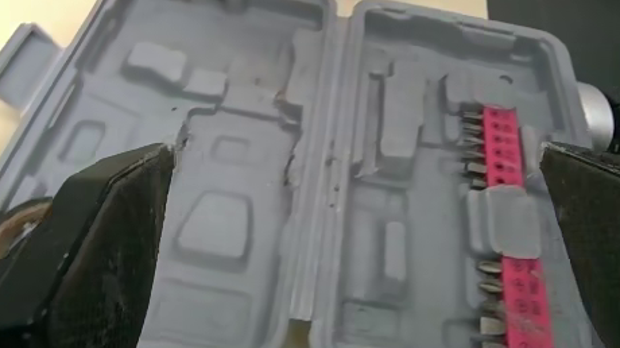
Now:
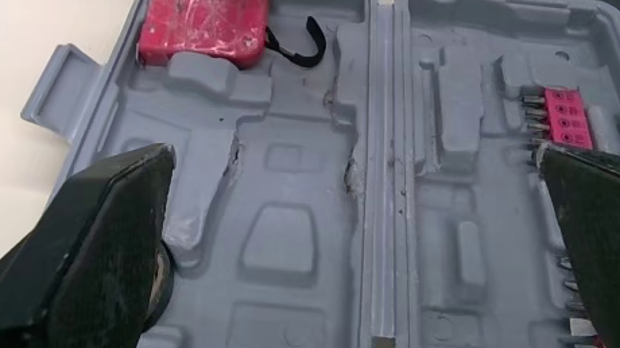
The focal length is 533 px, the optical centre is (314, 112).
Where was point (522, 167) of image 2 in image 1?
[455, 178]
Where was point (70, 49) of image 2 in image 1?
[33, 28]
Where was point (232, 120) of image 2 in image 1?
[184, 111]
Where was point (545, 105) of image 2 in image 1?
[482, 122]
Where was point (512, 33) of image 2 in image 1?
[461, 53]
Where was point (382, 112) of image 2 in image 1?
[326, 114]
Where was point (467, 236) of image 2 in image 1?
[394, 235]
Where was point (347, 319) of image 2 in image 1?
[271, 303]
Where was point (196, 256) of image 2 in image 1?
hidden
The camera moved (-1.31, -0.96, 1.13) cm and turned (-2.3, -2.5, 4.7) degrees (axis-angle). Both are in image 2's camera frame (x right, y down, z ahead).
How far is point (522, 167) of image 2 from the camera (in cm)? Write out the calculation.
Match in image 1: (455, 178)
Lens distortion: small
Corrected for the turn = (455, 178) rotated by (2.3, 2.5, -4.7) degrees = (484, 144)
Parallax in x = 484 - 522 = -38 px
Pixels from centre = 484 - 314 = 170 px
Depth = (focal length * move right - pixels from centre * move ahead) / parallax = (533 * (-1.31) - 170 * 1.13) / (-38) = (-698.23 - 192.1) / (-38) = -890.33 / (-38) = 23.4 cm
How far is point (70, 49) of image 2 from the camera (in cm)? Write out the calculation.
Match in image 1: (33, 28)
Lens distortion: small
Corrected for the turn = (33, 28) rotated by (2.3, 2.5, -4.7) degrees = (54, 30)
Parallax in y = 30 - 49 = -19 px
Pixels from centre = 30 - 112 = -82 px
Depth = (focal length * move down - pixels from centre * move ahead) / parallax = (533 * (-0.96) - (-82) * 1.13) / (-19) = (-511.68 - (-92.66)) / (-19) = -419.02 / (-19) = 22.1 cm
